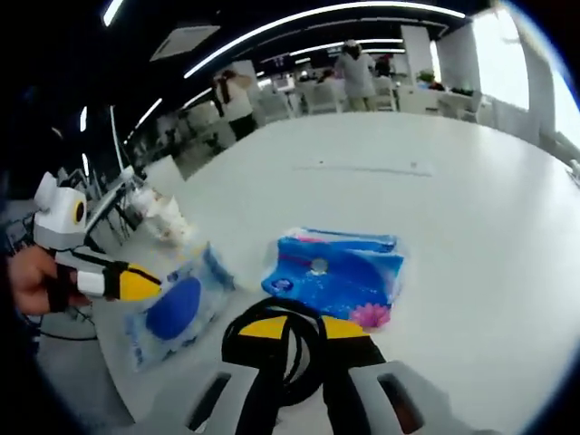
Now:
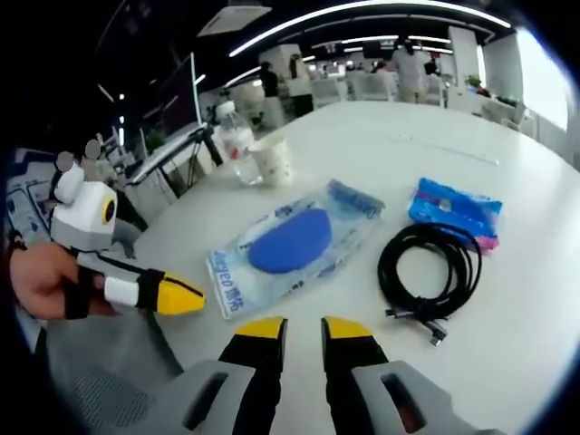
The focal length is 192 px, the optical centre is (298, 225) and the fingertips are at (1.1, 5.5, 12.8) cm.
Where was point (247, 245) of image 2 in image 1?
[146, 311]
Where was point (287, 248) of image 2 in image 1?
[169, 316]
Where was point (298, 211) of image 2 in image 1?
[181, 277]
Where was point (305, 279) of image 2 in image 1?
[176, 347]
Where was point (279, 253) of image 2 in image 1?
[164, 320]
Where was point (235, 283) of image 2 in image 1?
[139, 344]
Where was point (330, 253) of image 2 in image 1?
[193, 325]
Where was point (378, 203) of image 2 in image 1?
[229, 277]
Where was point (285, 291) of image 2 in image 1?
[163, 356]
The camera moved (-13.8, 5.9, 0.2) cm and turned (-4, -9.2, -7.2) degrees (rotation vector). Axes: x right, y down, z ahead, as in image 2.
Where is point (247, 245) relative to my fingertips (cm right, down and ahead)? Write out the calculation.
In image 1: (146, 311)
Lens distortion: too large to triangulate
Depth by eye ≈ 24.4 cm
Right of the camera = (x - centre x) × depth / focal length = (247 - 298) × 24.4 / 192 = -6.5 cm
Down from the camera = (y - centre y) × depth / focal length = (245 - 225) × 24.4 / 192 = 2.5 cm
Offset = (right, down, depth) - fingertips = (-6.5, 2.5, 24.4) - (1.1, 5.5, 12.8) = (-7.6, -3.0, 11.6) cm
Would closing now pinch that exact spot? no
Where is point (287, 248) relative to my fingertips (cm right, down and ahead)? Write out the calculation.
In image 1: (169, 316)
Lens distortion: too large to triangulate
Depth by eye ≈ 21.8 cm
Right of the camera = (x - centre x) × depth / focal length = (287 - 298) × 21.8 / 192 = -1.2 cm
Down from the camera = (y - centre y) × depth / focal length = (248 - 225) × 21.8 / 192 = 2.6 cm
Offset = (right, down, depth) - fingertips = (-1.2, 2.6, 21.8) - (1.1, 5.5, 12.8) = (-2.3, -2.9, 9.0) cm
Would closing now pinch that exact spot? no
